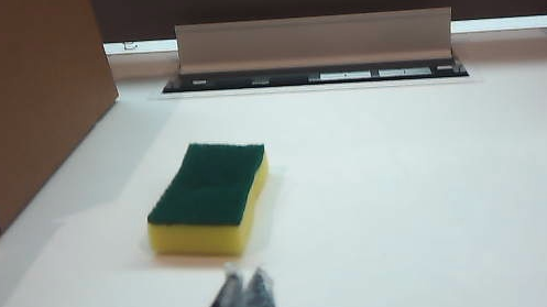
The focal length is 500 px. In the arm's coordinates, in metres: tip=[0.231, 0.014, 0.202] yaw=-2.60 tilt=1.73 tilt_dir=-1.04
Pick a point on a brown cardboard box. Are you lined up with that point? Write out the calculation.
Brown cardboard box: at (26, 85)
Where the gripper would land, going straight down: below the image
Error right in the image ≈ -0.240 m
Error up in the image ≈ 0.330 m
Image right, in the arm's axes = (cos(yaw), sin(yaw)) = (cos(-2.60), sin(-2.60)) = (-0.857, -0.516)
Image up, in the arm's axes = (-sin(yaw), cos(yaw)) = (0.516, -0.857)
Move = error right × image right + error up × image up = -0.240 × (-0.857, -0.516) + 0.330 × (0.516, -0.857) = (0.376, -0.159) m
Goal = tip + move = (0.231, 0.014) + (0.376, -0.159) = (0.607, -0.145) m
Length of the move = √(0.376² + (-0.159)²) = 0.408 m
Lined up (within 0.02 m)? 0.408 ≥ 0.02, so no
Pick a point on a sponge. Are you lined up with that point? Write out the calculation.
Sponge: at (203, 215)
Where the gripper would land, going straight down: below the image
Error right in the image ≈ -0.073 m
Error up in the image ≈ 0.225 m
Image right, in the arm's axes = (cos(yaw), sin(yaw)) = (cos(-2.60), sin(-2.60)) = (-0.857, -0.516)
Image up, in the arm's axes = (-sin(yaw), cos(yaw)) = (0.516, -0.857)
Move = error right × image right + error up × image up = -0.073 × (-0.857, -0.516) + 0.225 × (0.516, -0.857) = (0.179, -0.155) m
Goal = tip + move = (0.231, 0.014) + (0.179, -0.155) = (0.410, -0.141) m
Length of the move = √(0.179² + (-0.155)²) = 0.237 m
Lined up (within 0.02 m)? 0.237 ≥ 0.02, so no
